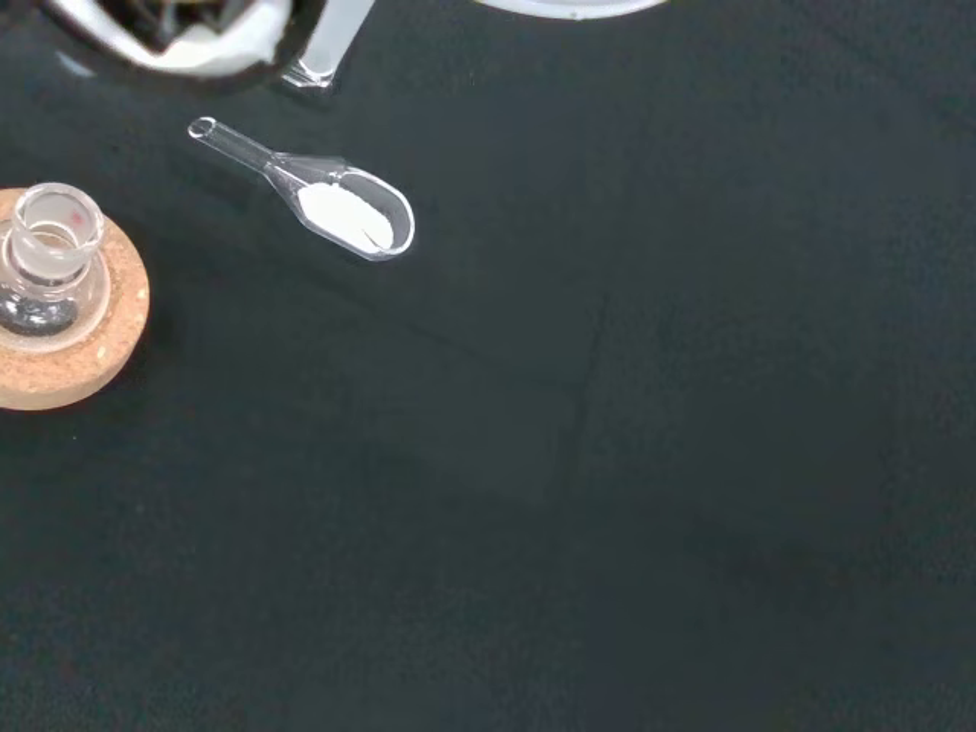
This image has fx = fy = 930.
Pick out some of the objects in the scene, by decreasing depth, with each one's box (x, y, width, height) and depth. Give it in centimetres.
clear glass scoop: [188, 117, 227, 144], 42.8 cm
white powder: [297, 183, 96, 69], 42.8 cm
round cork ring: [0, 189, 149, 221], 33.1 cm
clear glass flask: [0, 183, 110, 171], 31.1 cm

